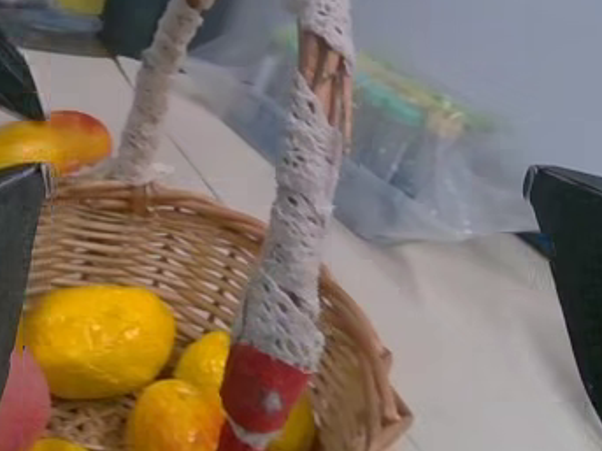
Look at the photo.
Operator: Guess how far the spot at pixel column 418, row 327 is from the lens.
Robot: It's 0.539 metres away.
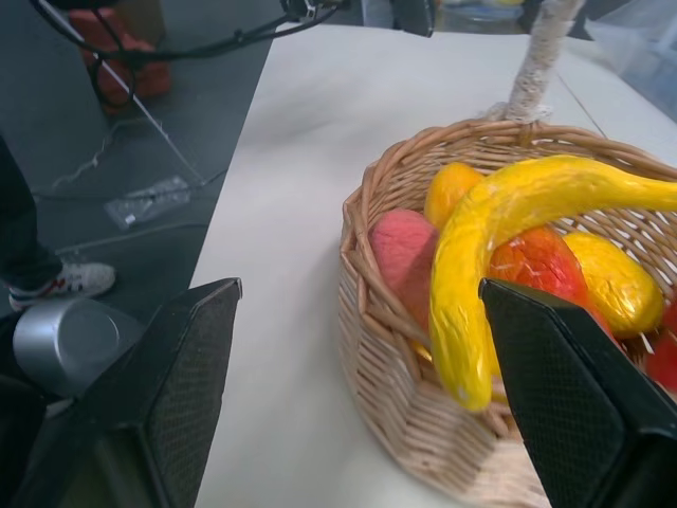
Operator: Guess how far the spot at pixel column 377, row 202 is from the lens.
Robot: It's 0.223 metres away.
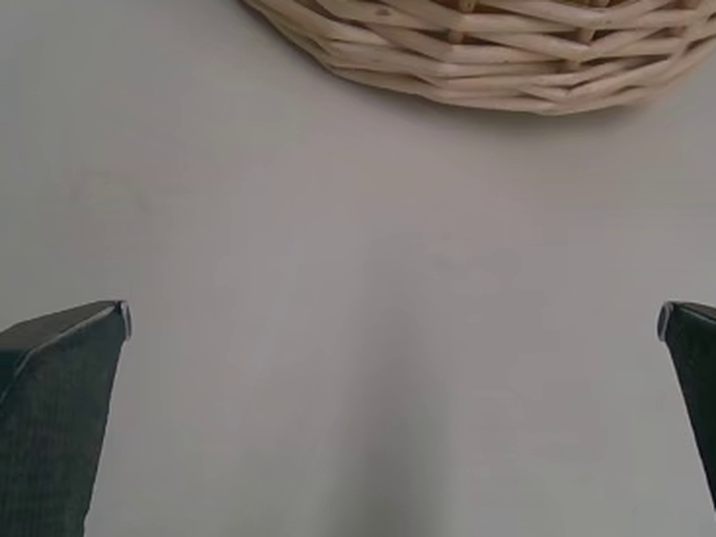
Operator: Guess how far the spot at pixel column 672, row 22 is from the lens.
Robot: It's 0.213 metres away.
